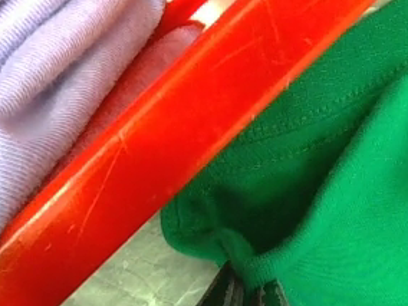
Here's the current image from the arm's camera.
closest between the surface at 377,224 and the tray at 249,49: the tray at 249,49
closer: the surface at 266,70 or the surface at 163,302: the surface at 266,70
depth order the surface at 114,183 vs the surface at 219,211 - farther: the surface at 219,211
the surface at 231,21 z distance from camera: 0.079 m
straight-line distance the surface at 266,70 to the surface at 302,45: 0.006 m
